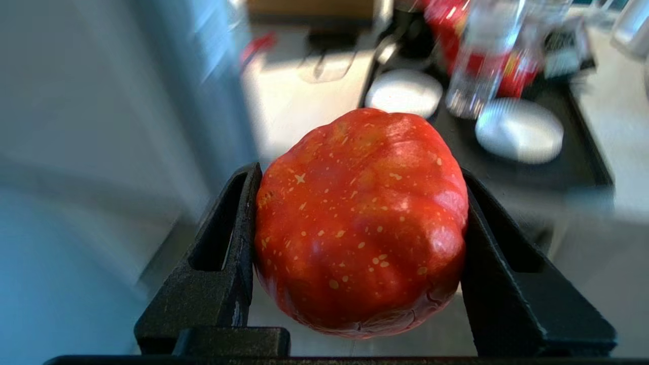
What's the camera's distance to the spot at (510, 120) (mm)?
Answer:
Roughly 443 mm from the viewpoint.
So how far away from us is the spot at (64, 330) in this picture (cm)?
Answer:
Somewhere near 80.0 cm.
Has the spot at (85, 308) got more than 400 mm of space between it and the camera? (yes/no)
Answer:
yes
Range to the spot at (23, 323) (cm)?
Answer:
I'd say 70.5 cm.
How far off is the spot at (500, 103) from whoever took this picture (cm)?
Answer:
Its depth is about 46.5 cm.
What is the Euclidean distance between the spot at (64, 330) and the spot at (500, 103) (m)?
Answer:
About 1.060 m apart.
